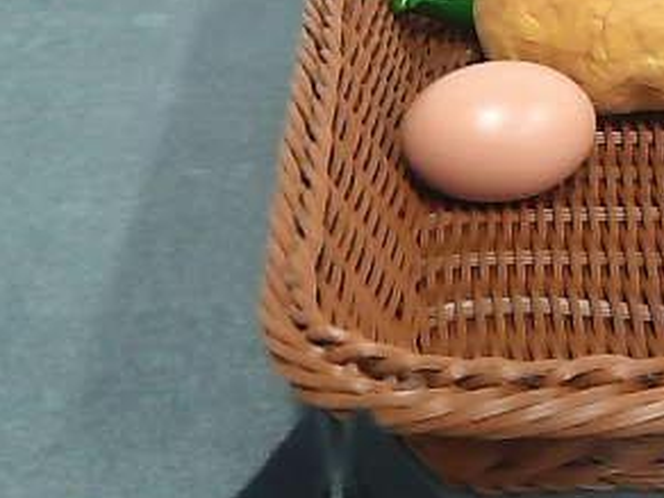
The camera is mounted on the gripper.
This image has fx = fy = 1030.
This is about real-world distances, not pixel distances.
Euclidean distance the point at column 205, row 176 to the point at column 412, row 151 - 0.091 meters
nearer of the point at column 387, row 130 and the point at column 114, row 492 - the point at column 114, row 492
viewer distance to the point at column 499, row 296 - 0.294 meters
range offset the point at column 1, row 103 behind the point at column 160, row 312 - 0.109 meters
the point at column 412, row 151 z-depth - 0.313 meters
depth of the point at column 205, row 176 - 0.371 meters
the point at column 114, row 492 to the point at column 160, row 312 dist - 0.067 meters
